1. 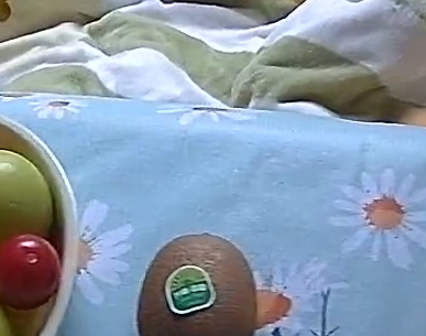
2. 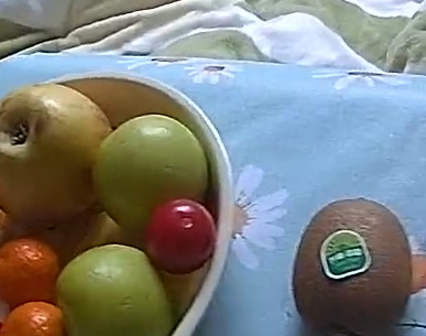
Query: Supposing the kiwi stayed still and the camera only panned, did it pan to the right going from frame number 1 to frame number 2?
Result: no
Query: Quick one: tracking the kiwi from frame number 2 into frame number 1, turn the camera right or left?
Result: left
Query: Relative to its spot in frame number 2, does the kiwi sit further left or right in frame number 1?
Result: left
